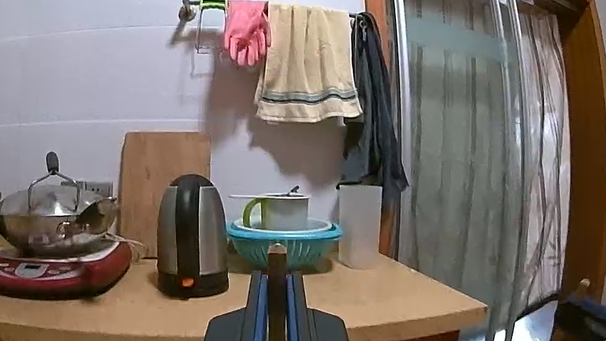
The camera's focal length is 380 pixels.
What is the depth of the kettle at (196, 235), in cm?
75.5
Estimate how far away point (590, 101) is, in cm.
150.9
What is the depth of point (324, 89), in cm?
104.8
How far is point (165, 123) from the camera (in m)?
1.076
